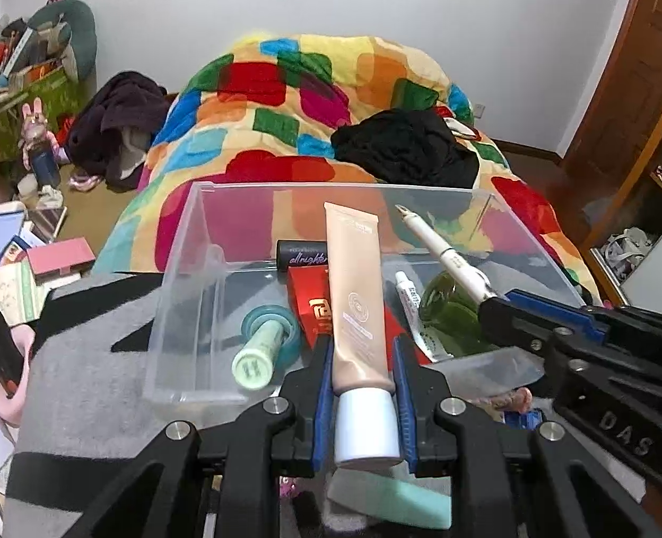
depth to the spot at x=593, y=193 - 1.623 meters
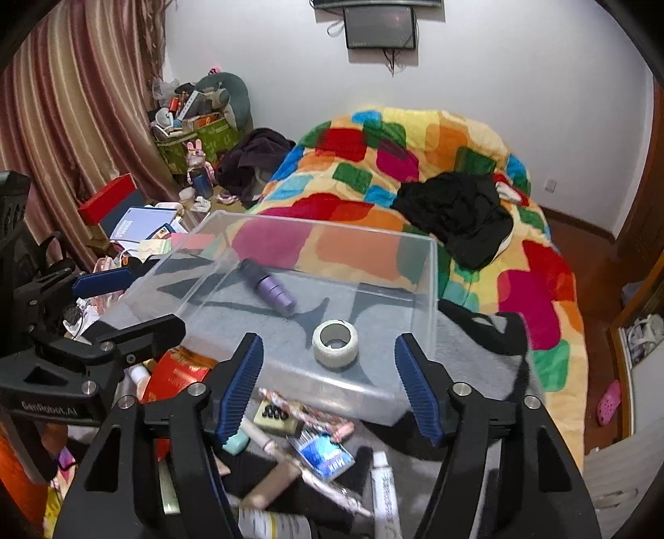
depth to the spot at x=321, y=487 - 0.130 meters
